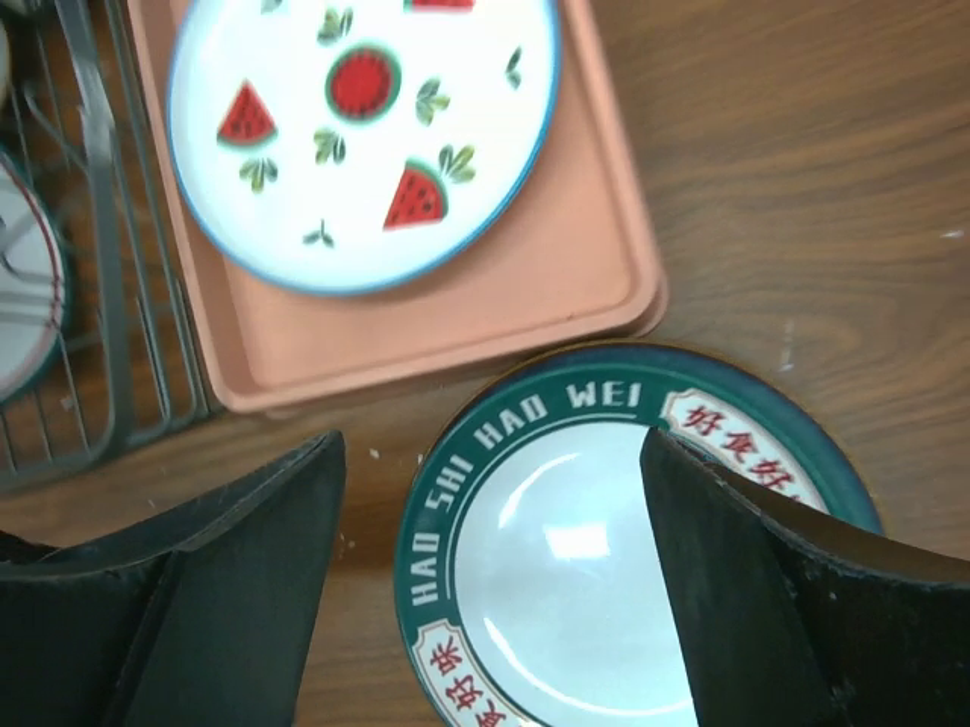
Would a move to the left bring the gripper in line with the dish rack near (123, 385)? Return a boolean. Answer: True
Give the lateral move that would center the gripper on the plate near (352, 140). Answer: Left 7.1 cm.
Determine if the end effector, advanced 10 cm along its pointing direction, would still be short of the dish rack near (123, 385). Return a boolean. Answer: False
